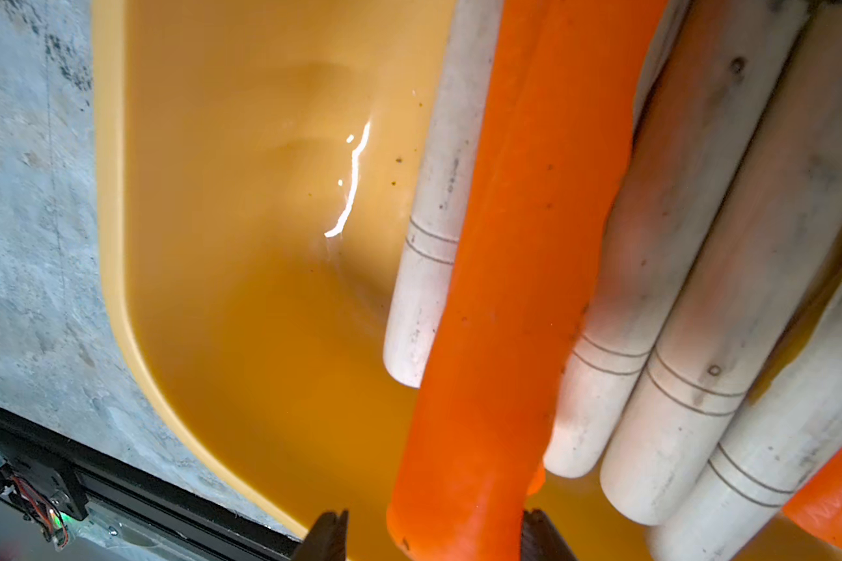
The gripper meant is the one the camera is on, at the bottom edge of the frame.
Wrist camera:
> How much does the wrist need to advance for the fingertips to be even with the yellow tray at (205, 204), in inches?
About 1.6 in.
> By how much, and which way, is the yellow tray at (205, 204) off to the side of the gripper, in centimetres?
Something like 5.4 cm to the left.
